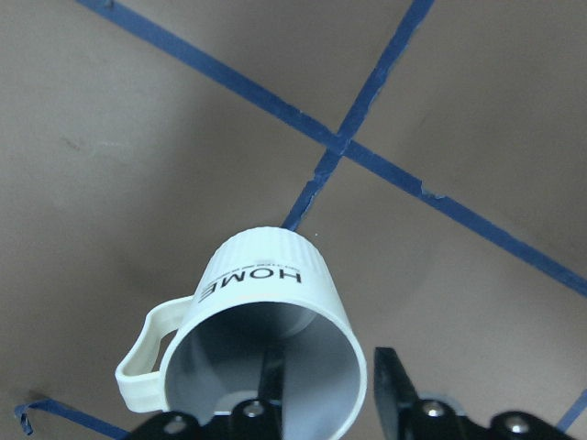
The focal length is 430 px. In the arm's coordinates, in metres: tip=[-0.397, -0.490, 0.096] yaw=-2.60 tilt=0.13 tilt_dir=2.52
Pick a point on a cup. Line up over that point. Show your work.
Cup: at (266, 293)
Where the gripper would land: (308, 276)
Offset right in the image ≈ -0.023 m
Offset up in the image ≈ 0.030 m (measured parallel to the ground, though from here the point appears below the landing spot)
Image right, in the arm's axes = (cos(yaw), sin(yaw)) = (cos(-2.60), sin(-2.60)) = (-0.857, -0.516)
Image up, in the arm's axes = (-sin(yaw), cos(yaw)) = (0.516, -0.857)
Move = offset right × image right + offset up × image up = -0.023 × (-0.857, -0.516) + 0.030 × (0.516, -0.857) = (0.035, -0.014) m
Target = tip + move = (-0.397, -0.490) + (0.035, -0.014) = (-0.362, -0.504) m
Distance to move = √(0.035² + (-0.014)²) = 0.038 m
Lined up before the move (within 0.02 m)? 0.038 ≥ 0.02, so no
